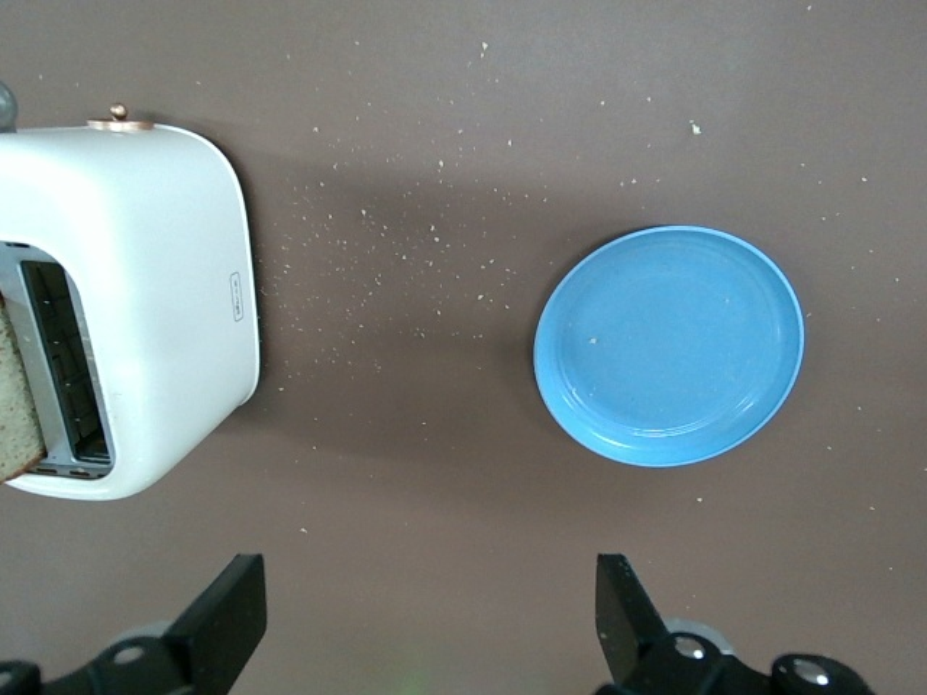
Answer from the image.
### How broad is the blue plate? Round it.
The blue plate: about 8 inches.

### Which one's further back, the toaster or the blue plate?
That would be the blue plate.

